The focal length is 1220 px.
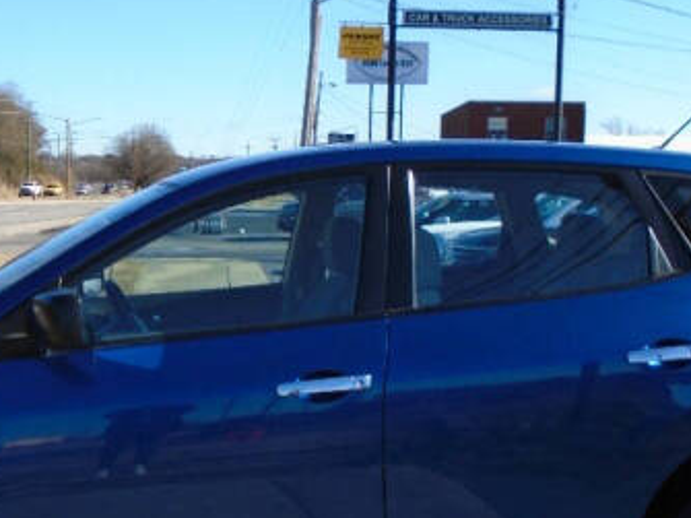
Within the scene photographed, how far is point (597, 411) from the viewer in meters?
3.77

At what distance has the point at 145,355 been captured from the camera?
3587mm

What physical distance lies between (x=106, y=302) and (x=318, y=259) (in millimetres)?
697

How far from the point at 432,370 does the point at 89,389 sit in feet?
3.36

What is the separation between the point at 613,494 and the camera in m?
3.82

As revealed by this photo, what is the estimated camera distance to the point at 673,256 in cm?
405

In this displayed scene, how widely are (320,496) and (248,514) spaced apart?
222 mm

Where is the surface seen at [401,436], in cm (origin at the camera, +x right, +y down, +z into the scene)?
(16, 53, 364)

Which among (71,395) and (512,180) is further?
(512,180)

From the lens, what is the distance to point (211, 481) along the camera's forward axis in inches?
139

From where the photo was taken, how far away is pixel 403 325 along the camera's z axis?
3.76 m

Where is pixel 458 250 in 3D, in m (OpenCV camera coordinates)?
(0.36, -0.02, 3.99)

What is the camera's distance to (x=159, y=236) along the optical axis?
12.6 feet

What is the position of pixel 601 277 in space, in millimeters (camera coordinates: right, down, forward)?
(803, 63, 3981)

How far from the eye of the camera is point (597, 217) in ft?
13.4

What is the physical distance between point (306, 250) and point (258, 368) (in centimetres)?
57

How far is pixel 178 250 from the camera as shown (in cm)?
392

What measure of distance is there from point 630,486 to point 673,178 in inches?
41.2

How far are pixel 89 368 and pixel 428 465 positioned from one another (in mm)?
1048
